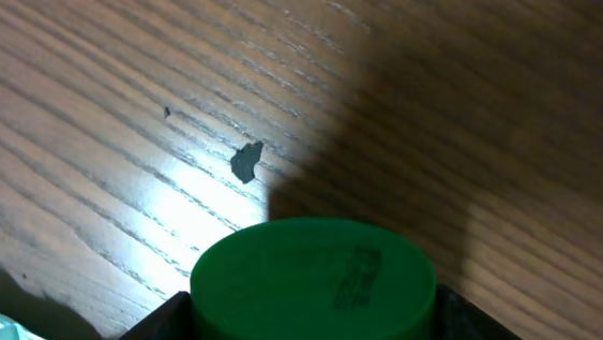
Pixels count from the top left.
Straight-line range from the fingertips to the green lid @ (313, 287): 1.8 centimeters.
